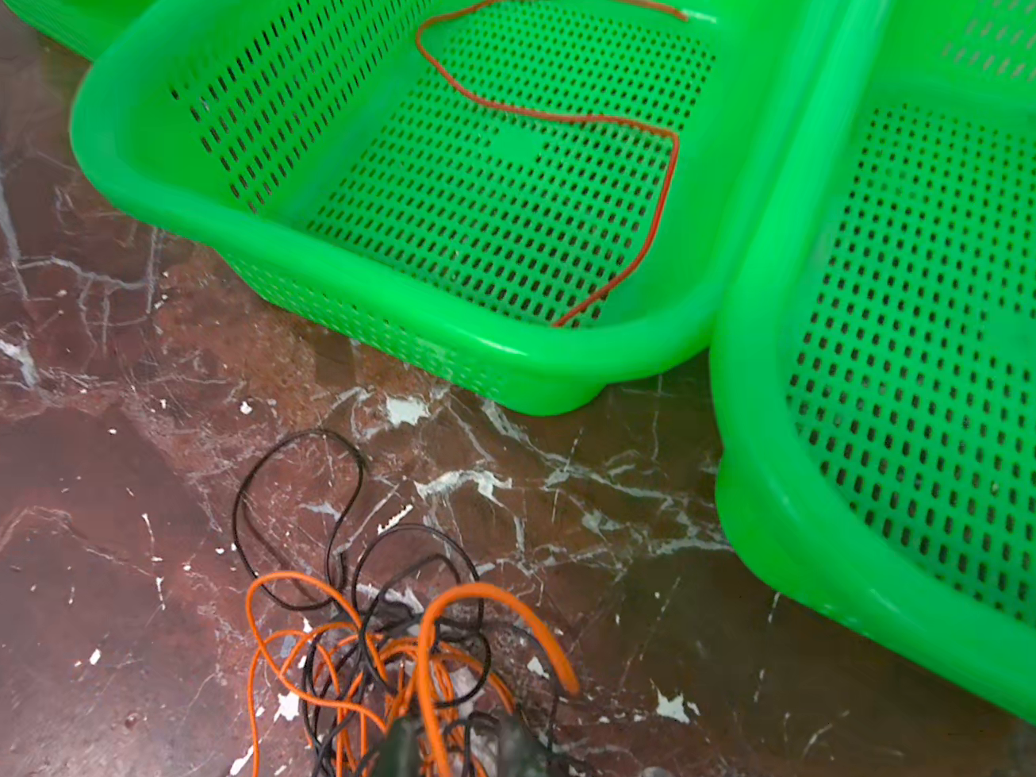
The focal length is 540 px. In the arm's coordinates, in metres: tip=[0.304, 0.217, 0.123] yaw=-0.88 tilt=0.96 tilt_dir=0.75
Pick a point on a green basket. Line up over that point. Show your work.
Green basket: pixel (973, 352)
Where the gripper would land: (468, 742)
Offset right in the picture ≈ 0.228 m
Offset up in the picture ≈ 0.141 m
Picture right, in the arm's axes = (cos(yaw), sin(yaw)) = (cos(-0.88), sin(-0.88)) = (0.637, -0.771)
Picture up, in the arm's axes = (-sin(yaw), cos(yaw)) = (0.771, 0.637)
Move = offset right × picture right + offset up × picture up = 0.228 × (0.637, -0.771) + 0.141 × (0.771, 0.637) = (0.254, -0.086) m
New position = tip + move = (0.304, 0.217) + (0.254, -0.086) = (0.558, 0.131) m
Length of the move = √(0.254² + (-0.086)²) = 0.268 m
Already lined up (within 0.02 m)? 0.268 ≥ 0.02, so no
